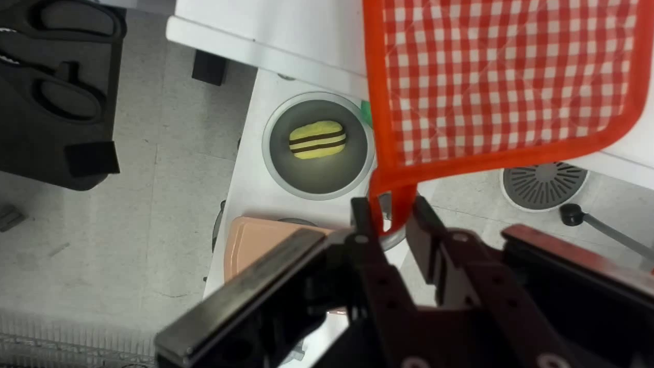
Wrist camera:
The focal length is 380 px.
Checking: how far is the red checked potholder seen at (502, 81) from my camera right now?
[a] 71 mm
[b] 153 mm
b
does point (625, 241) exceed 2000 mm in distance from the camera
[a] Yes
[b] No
b
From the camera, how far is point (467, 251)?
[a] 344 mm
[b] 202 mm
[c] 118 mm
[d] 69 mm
c
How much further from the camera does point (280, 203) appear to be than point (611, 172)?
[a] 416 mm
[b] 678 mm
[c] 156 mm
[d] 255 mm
a
